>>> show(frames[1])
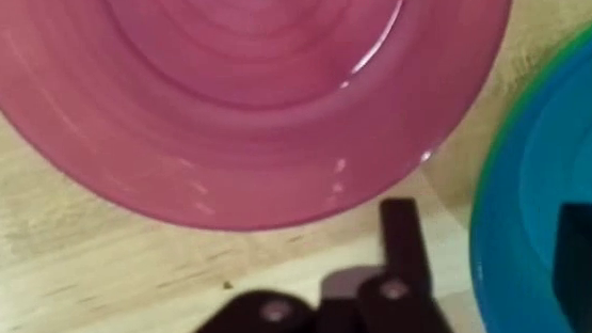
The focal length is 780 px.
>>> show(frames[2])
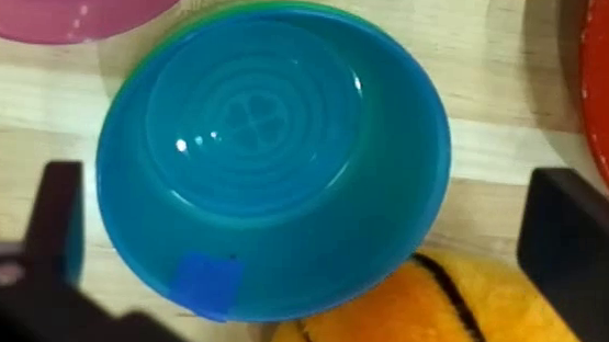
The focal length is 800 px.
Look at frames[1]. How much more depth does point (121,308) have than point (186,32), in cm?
The difference in camera distance, point (121,308) minus point (186,32), is 3.5 centimeters.
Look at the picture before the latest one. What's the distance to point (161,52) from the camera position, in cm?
Along the camera's viewing axis, point (161,52) is 21.3 centimeters out.
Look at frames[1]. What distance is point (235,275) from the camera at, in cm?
Point (235,275) appears at a camera distance of 24.0 centimeters.
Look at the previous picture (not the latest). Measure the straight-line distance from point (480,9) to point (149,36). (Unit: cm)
The distance from point (480,9) to point (149,36) is 8.8 centimeters.
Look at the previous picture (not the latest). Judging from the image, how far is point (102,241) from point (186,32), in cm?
The distance from point (102,241) to point (186,32) is 7.1 centimeters.
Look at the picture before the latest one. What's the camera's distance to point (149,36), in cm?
Judging by eye, point (149,36) is 21.2 centimeters from the camera.
